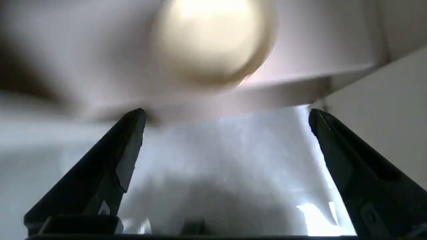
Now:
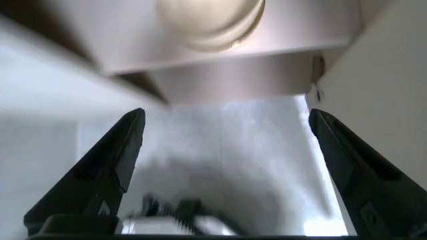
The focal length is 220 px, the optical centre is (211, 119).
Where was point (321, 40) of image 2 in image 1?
[336, 67]
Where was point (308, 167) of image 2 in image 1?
[312, 176]
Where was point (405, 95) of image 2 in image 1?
out of view
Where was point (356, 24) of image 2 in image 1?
[380, 53]
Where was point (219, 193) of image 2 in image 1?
[222, 211]
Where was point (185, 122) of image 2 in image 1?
[179, 138]
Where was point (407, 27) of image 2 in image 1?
out of view
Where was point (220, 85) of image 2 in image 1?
[215, 101]
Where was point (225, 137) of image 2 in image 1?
[223, 152]
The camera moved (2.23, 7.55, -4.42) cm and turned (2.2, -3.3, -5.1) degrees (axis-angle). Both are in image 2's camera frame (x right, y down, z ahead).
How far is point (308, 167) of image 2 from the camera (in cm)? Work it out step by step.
Same point in image 1: (312, 176)
Lens distortion: small
Corrected for the turn = (312, 176) rotated by (-2.2, 3.3, 5.1) degrees = (323, 197)
Parallax in y = 197 - 167 = 30 px
Pixels from centre = 197 - 119 = 78 px
Depth = (focal length × move down - pixels from centre × move ahead) / parallax = (220 × 7.55 - 78 × (-4.42)) / 30 = (1661 - (-344.76)) / 30 = 2005.76 / 30 = 66.9 cm
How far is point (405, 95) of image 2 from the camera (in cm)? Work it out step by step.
Same point in image 1: out of view, so can't triangulate
Estimated depth ≈ 20.5 cm
